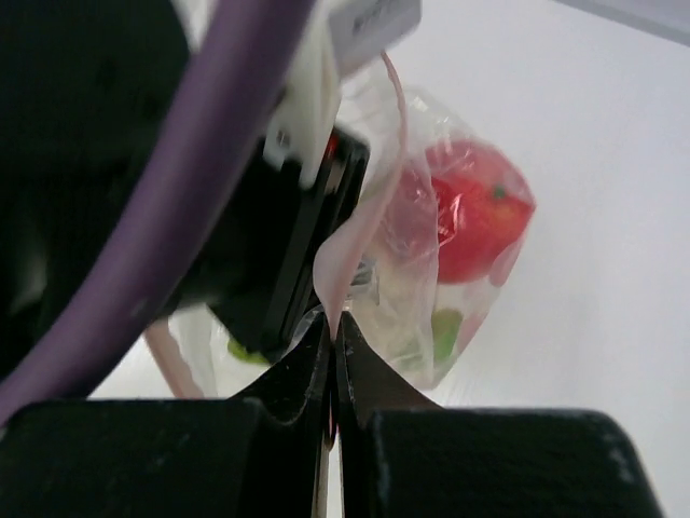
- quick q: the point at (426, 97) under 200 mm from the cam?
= no
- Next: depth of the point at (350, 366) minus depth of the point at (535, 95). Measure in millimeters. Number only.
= -353
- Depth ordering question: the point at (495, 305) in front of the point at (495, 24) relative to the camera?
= yes
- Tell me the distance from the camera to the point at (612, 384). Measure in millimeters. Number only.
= 383
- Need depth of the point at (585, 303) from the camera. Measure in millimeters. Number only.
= 399
